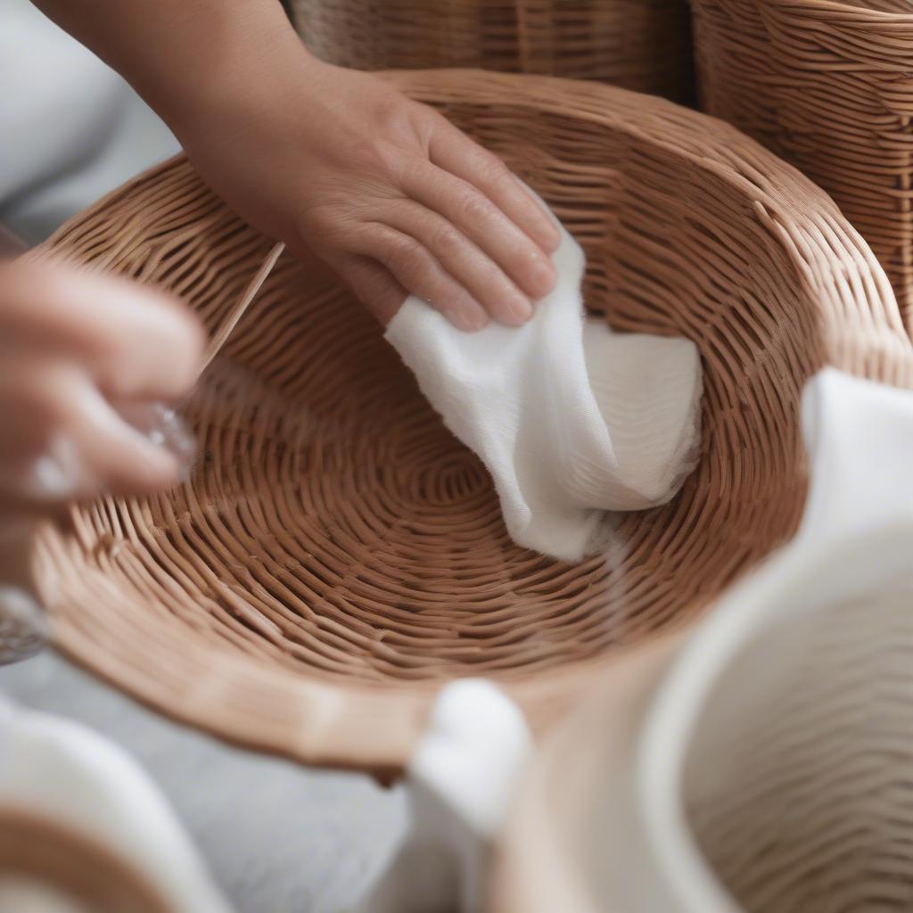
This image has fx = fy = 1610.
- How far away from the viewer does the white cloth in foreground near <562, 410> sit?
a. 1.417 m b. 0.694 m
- b.
